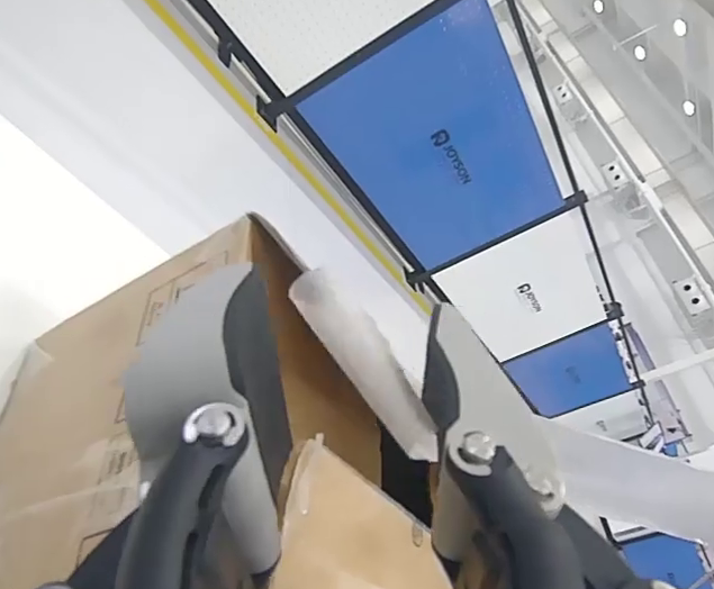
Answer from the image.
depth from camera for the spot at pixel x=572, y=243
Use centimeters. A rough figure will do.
Around 327 cm
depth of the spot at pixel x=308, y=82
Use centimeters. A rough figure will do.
Around 237 cm
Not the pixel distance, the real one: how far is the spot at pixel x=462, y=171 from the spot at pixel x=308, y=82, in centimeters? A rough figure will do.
Around 93 cm
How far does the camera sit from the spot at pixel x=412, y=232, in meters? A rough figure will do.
Around 3.13 m
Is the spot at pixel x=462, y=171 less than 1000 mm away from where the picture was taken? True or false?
False
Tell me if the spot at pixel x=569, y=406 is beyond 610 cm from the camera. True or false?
False
